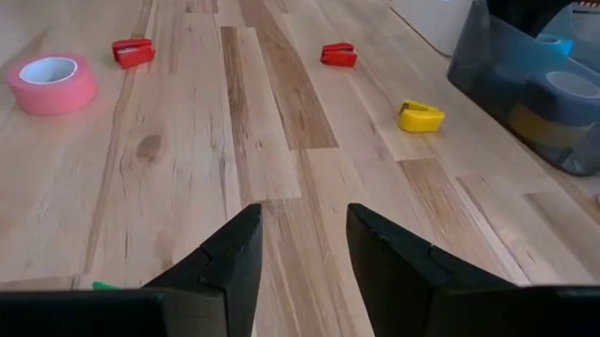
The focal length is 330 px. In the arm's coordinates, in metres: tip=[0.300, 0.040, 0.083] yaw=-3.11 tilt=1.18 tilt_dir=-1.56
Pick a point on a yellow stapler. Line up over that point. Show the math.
Yellow stapler: at (420, 117)
Going straight down, the gripper lands at: (288, 329)
Error right in the picture: about 0.121 m
Error up in the picture: about 0.179 m
Picture right, in the arm's axes = (cos(yaw), sin(yaw)) = (cos(-3.11), sin(-3.11)) = (-1.000, -0.032)
Picture up, in the arm's axes = (-sin(yaw), cos(yaw)) = (0.032, -1.000)
Move = error right * picture right + error up * picture up = 0.121 * (-1.000, -0.032) + 0.179 * (0.032, -1.000) = (-0.115, -0.183) m
Goal = tip + move = (0.300, 0.040) + (-0.115, -0.183) = (0.185, -0.143) m
Distance to move = sqrt((-0.115)^2 + (-0.183)^2) = 0.216 m
Lined up to begin with (within 0.02 m)? 0.216 >= 0.02, so no
